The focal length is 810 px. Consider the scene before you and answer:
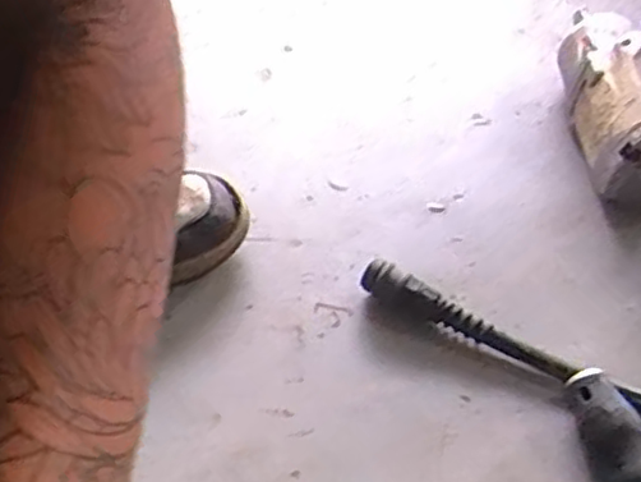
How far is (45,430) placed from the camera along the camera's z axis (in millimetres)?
212

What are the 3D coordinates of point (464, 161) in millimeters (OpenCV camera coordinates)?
(115, -62, 665)

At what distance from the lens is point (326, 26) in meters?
0.782

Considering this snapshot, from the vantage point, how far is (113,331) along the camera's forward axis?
0.762 feet

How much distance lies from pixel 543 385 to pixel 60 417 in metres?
0.378

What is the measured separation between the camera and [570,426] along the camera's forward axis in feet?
1.624

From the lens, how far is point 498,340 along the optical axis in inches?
20.99

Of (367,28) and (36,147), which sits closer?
(36,147)

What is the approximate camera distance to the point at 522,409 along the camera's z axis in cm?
51.5

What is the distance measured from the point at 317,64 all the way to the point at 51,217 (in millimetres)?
531

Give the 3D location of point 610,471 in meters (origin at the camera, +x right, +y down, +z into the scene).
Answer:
(0.169, 0.134, 0.469)

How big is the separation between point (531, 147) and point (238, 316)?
0.290 m

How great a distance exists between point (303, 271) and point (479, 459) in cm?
18.0

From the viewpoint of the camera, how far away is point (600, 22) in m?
0.692

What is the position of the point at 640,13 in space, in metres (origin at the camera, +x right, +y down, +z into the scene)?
(0.297, -0.210, 0.794)

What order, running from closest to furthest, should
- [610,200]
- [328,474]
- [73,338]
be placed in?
[73,338], [328,474], [610,200]

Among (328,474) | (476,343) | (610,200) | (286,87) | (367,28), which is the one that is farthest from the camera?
(367,28)

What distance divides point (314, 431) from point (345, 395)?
33mm

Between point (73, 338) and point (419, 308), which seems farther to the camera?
point (419, 308)

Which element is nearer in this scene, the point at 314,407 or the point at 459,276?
the point at 314,407

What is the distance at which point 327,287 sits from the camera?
1.873 ft

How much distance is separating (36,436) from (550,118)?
573mm

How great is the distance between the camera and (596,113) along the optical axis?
2.086ft
